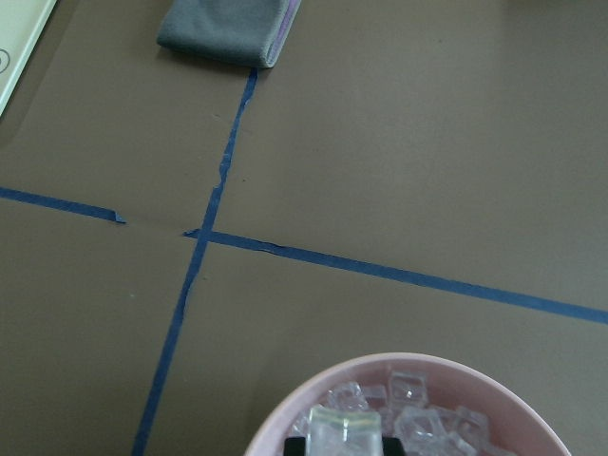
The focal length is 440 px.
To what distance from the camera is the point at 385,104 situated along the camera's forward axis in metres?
0.42

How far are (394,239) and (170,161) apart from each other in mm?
222

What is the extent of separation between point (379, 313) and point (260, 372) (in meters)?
0.11

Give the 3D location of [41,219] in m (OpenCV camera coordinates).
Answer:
(-0.244, -0.006, 0.406)

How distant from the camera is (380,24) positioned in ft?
1.49

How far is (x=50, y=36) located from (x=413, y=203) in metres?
0.42

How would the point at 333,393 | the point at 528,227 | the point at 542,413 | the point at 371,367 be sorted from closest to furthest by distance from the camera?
the point at 371,367
the point at 333,393
the point at 542,413
the point at 528,227

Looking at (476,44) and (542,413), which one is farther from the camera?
(476,44)

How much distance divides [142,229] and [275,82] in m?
0.19

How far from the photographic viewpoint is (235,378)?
354 millimetres

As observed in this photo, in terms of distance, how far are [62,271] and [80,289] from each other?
0.03 metres

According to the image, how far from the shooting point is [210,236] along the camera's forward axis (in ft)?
1.29

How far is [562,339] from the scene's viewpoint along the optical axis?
351mm

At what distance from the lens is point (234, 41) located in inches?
17.07

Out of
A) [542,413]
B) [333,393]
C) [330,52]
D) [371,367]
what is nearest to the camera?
[371,367]

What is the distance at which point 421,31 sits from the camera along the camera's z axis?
0.45m

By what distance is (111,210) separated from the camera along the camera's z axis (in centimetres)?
40.5

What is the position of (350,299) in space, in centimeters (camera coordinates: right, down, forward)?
(3.8, 6.1, 36.9)

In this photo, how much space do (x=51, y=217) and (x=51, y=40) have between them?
0.672ft

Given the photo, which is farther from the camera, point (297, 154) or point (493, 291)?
point (297, 154)

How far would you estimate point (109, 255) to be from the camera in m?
0.39

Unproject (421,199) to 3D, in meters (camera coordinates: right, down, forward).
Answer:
(0.104, -0.025, 0.393)

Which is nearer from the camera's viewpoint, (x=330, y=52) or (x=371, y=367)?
(x=371, y=367)
